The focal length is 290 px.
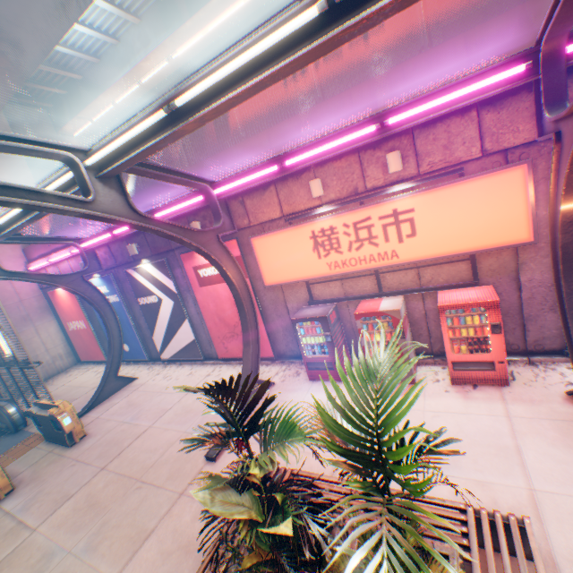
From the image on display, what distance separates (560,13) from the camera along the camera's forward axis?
3.68m

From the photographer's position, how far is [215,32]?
13547 millimetres

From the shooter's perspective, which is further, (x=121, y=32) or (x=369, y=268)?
(x=121, y=32)

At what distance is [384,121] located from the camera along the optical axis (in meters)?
5.59

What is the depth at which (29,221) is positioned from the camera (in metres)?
6.81

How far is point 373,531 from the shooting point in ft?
10.3

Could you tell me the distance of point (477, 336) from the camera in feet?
20.6

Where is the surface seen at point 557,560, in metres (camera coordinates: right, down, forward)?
(3.27, 3.30, 3.46)

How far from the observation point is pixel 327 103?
6898 millimetres

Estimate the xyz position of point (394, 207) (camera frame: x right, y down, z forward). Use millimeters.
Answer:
(2539, -1865, 6742)

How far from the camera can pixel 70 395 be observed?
42.3 ft

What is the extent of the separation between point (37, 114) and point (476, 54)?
2320cm

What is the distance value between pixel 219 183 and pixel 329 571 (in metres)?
7.76

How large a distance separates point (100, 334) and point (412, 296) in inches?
603

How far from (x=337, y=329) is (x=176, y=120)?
20.5 feet

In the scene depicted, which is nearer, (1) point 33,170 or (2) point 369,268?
(2) point 369,268

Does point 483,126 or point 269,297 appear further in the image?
point 269,297

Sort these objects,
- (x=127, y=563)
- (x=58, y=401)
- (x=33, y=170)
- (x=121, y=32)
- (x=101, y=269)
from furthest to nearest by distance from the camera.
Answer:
(x=33, y=170) > (x=121, y=32) > (x=101, y=269) > (x=58, y=401) > (x=127, y=563)

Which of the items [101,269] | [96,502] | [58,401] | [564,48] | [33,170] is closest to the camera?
[564,48]

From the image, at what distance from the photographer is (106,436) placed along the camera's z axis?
8.84 m

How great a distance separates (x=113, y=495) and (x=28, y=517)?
6.81 feet

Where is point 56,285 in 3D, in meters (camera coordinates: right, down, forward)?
(-8.34, -0.05, 10.41)

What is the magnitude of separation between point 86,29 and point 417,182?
1629 cm
